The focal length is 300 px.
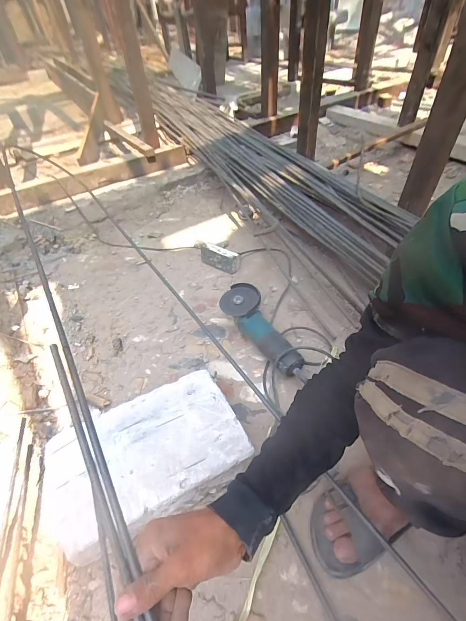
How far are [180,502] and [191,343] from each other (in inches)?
15.30

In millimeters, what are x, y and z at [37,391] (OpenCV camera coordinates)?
(-462, 192, 706)

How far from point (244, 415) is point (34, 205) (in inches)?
49.79

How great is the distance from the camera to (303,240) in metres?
1.057

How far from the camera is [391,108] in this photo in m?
1.833

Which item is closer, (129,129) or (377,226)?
(377,226)

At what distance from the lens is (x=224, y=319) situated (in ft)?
2.756

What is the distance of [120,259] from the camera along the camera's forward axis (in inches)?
43.36

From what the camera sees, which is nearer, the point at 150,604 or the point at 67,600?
the point at 150,604

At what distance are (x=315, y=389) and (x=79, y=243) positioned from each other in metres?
1.144

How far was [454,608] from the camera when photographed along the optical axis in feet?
1.335

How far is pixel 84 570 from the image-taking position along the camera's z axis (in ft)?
1.515

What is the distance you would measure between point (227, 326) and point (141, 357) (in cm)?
23.8

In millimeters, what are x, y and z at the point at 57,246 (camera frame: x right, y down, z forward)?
(-676, -243, 1189)

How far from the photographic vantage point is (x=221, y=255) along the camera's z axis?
963mm

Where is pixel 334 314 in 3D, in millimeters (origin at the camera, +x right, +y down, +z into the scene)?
(275, 11, 824)

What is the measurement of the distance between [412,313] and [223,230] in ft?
3.232

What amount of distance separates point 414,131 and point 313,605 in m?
1.719

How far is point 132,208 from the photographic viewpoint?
132.3cm

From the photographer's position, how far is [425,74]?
140.5 cm

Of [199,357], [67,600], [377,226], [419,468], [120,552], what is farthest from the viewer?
[377,226]

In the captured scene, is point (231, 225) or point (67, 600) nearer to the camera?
point (67, 600)

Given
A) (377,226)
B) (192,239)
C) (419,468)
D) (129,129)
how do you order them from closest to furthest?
(419,468) → (377,226) → (192,239) → (129,129)
